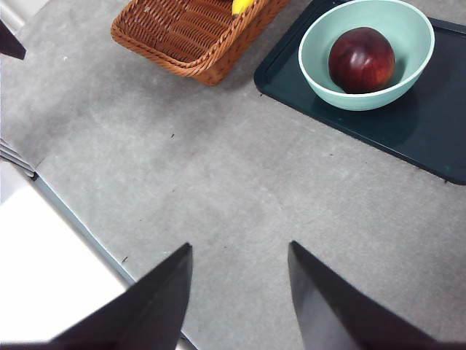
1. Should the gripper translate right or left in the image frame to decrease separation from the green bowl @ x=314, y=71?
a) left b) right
b) right
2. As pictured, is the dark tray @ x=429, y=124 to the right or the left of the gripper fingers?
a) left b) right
b) right
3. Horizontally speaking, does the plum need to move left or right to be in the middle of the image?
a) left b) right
a) left
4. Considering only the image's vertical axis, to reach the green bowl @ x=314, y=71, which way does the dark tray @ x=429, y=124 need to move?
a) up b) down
a) up
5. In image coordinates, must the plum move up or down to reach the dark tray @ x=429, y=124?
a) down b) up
a) down
